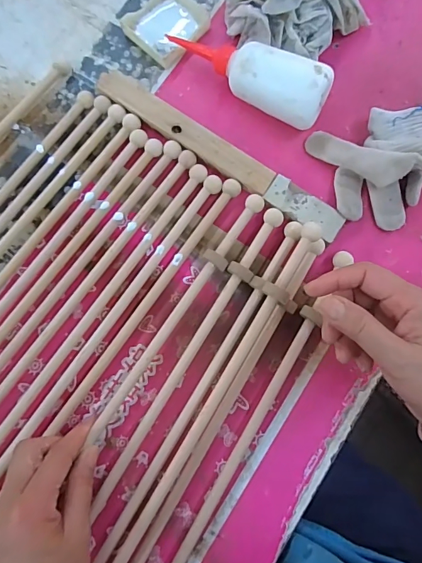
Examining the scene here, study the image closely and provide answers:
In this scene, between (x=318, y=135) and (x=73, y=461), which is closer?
(x=73, y=461)

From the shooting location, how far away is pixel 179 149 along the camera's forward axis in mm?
413

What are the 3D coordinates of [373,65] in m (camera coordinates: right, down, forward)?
(0.180, -0.240, 0.427)

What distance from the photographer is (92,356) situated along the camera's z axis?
0.400m

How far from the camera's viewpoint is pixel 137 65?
1.439 feet

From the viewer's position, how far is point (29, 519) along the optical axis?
30.8cm

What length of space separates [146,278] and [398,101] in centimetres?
32.9

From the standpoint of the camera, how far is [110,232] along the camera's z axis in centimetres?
41.2

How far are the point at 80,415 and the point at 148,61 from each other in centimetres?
37.6

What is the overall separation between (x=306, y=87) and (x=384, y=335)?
23.5 centimetres

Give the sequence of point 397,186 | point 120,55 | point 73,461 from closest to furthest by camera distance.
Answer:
point 73,461, point 397,186, point 120,55

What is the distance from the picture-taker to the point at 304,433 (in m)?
0.386

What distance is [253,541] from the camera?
14.77 inches

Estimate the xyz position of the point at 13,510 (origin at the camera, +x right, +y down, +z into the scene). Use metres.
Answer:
(-0.140, 0.162, 0.309)

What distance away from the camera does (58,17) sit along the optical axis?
17.61 inches

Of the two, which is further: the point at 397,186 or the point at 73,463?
the point at 397,186

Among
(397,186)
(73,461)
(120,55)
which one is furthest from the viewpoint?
(120,55)

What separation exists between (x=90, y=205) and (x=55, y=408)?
19.7 cm

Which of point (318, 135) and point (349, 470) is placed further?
point (349, 470)

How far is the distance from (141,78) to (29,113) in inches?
5.02

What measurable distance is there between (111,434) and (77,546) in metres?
0.089

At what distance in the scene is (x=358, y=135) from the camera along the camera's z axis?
16.39 inches

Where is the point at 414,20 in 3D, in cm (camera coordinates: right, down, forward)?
(22.7, -29.1, 42.5)
